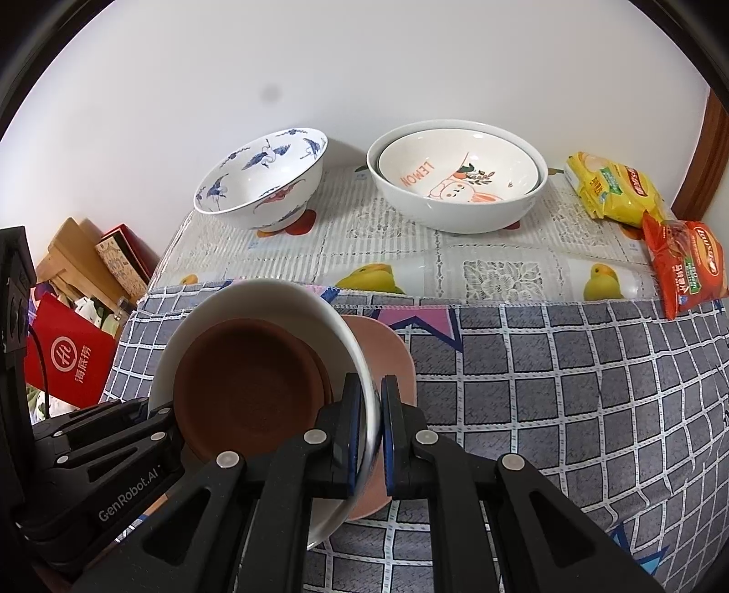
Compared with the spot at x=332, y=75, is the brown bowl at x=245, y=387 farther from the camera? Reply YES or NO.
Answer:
NO.
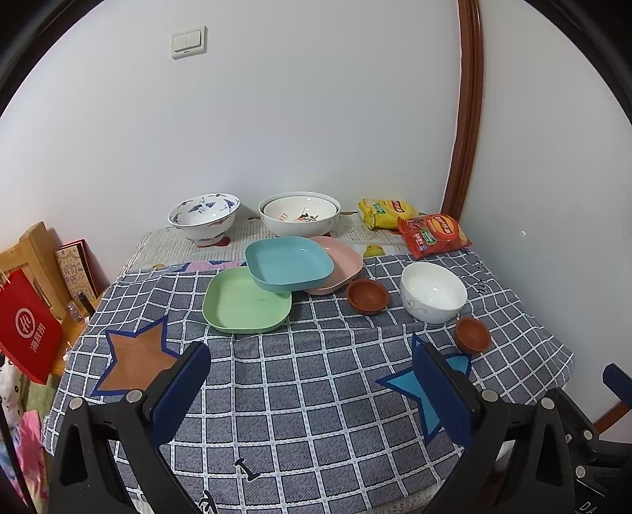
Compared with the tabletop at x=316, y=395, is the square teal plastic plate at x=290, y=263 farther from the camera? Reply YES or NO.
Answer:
YES.
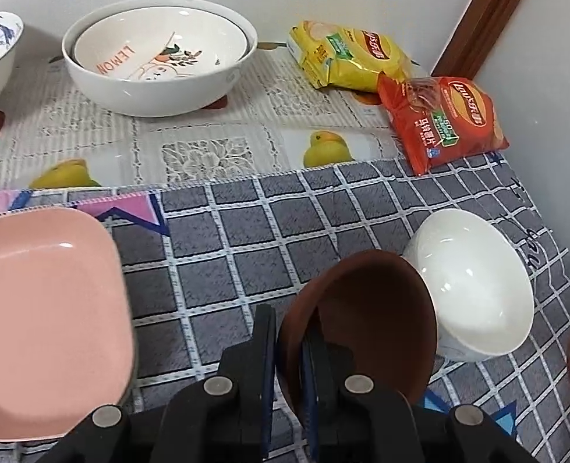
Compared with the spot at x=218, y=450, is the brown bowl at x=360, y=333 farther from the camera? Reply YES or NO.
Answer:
YES.
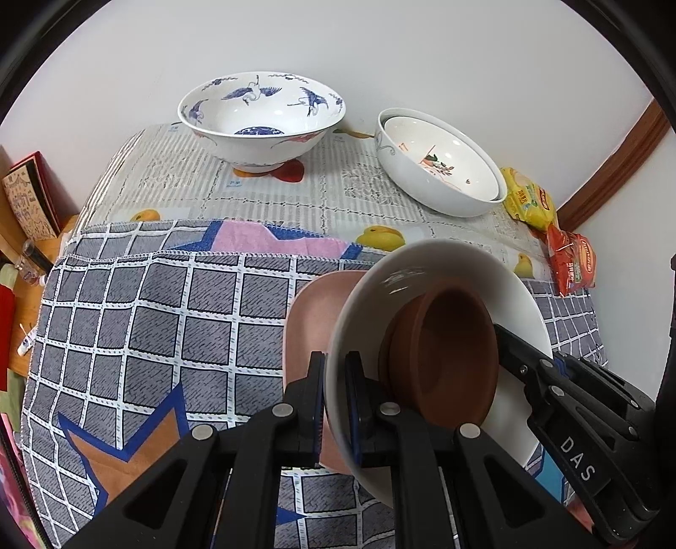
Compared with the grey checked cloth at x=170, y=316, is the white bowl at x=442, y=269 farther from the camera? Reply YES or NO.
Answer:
NO.
